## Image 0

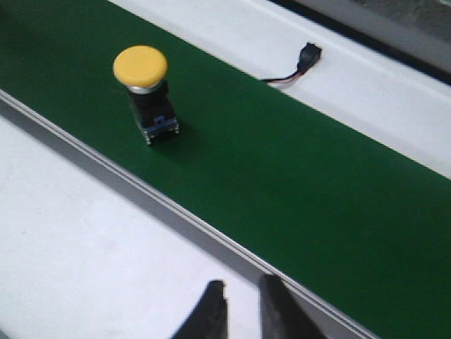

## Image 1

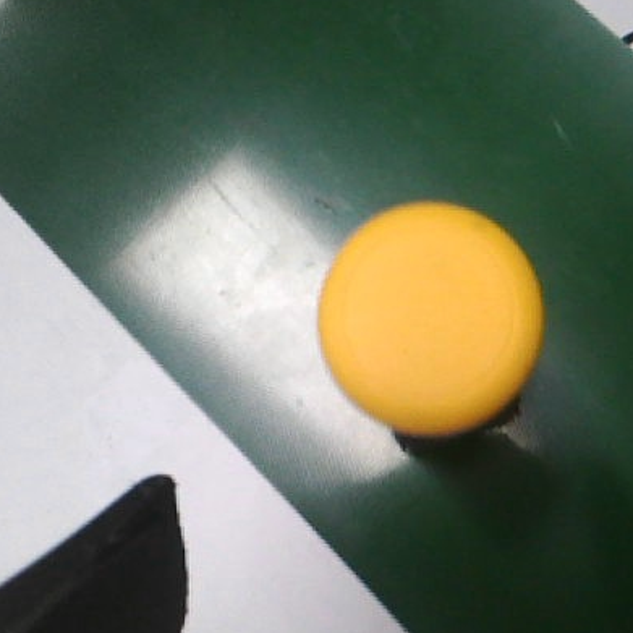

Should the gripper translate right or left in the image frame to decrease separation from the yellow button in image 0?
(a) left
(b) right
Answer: (a)
